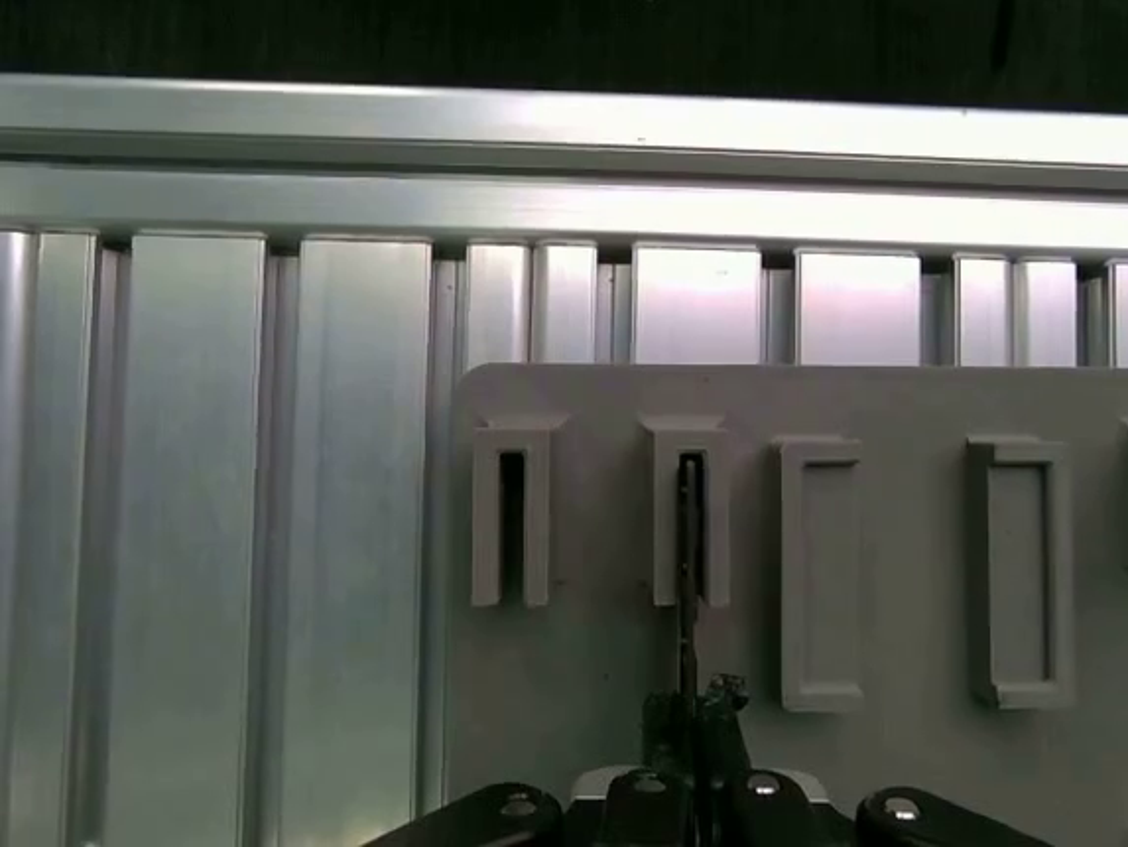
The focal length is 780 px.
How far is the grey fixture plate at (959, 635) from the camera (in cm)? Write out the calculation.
Actual span ≈ 10.0 cm
Edges: (853, 804), (857, 369)
Span in pixels = √((857 - 853)² + (804 - 369)²) = 435 px
Depth = focal length × actual span / span in pixels = 780 × 10.0 / 435 = 17.9 cm
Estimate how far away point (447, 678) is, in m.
0.177
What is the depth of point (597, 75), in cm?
98.6
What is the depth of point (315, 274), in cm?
18.3
